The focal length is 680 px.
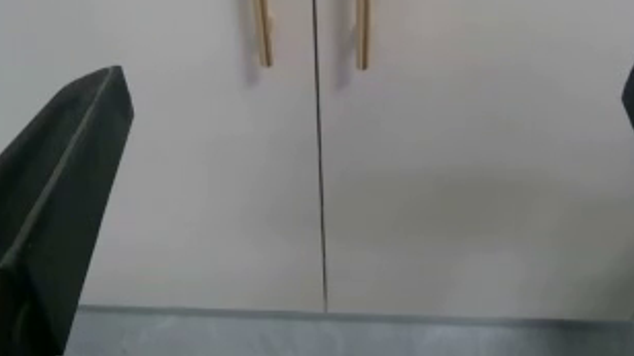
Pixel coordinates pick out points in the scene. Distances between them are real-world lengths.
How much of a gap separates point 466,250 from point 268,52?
37.3cm

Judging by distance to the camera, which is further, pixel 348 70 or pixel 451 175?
pixel 451 175

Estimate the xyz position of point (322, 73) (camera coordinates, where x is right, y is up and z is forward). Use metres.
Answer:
(0.004, 0.092, 0.582)

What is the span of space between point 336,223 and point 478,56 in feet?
0.887

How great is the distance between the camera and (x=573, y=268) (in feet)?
2.642

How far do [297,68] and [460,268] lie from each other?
0.365m

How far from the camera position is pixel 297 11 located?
52.9cm

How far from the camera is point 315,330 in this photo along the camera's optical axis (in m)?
0.957

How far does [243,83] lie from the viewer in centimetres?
59.4

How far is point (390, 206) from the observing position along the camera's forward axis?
2.382 feet

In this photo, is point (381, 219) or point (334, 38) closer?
point (334, 38)

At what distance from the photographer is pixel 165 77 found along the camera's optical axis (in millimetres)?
593

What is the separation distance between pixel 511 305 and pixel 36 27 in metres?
0.650

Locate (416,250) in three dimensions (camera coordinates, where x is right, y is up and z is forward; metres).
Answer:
(0.116, -0.082, 0.788)

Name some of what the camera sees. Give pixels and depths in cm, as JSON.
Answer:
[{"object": "cupboard doors", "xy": [501, 46], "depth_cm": 55.2}]

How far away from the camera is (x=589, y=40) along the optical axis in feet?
1.778

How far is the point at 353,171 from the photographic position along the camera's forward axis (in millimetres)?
686

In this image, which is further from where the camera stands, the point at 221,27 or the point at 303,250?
the point at 303,250
